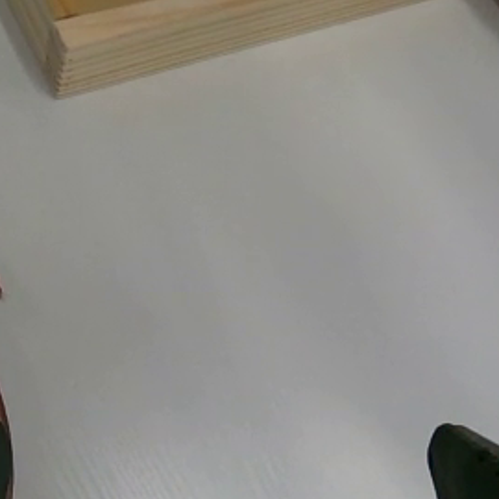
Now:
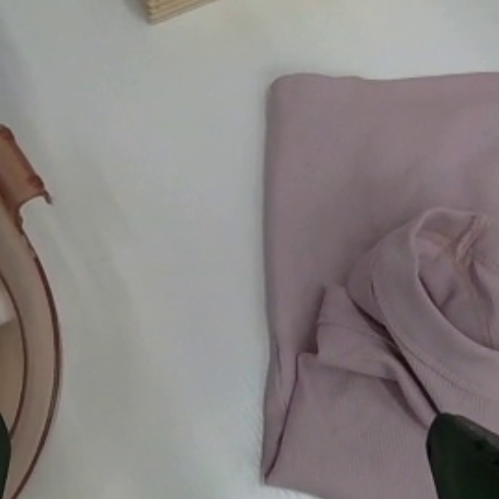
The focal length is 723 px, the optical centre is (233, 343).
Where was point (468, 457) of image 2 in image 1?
on the gripper
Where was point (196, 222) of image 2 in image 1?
[105, 307]
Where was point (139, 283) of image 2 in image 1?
[45, 369]
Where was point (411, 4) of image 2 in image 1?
[304, 110]
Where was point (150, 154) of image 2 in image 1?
[56, 233]
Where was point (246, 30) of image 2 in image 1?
[153, 117]
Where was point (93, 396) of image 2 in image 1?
out of view
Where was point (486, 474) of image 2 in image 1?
on the gripper
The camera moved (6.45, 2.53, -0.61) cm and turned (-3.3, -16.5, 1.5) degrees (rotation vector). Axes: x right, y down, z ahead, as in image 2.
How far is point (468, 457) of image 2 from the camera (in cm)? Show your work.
Same point in image 1: it moves with the camera, so can't triangulate
Estimated depth ≈ 13.3 cm
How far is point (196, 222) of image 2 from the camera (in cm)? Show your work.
Same point in image 1: (105, 307)
Lens distortion: small
Corrected for the turn = (105, 307) rotated by (3.3, 16.5, -1.5) degrees = (313, 266)
Shift in x = 313 - 196 = 117 px
Pixels from centre = 313 - 233 = 80 px
Depth = (focal length × move right - pixels from centre × move ahead) / shift = (723 × 6.45 - 80 × (-0.61)) / 117 = (4663.35 - (-48.8)) / 117 = 4712.15 / 117 = 40.3 cm
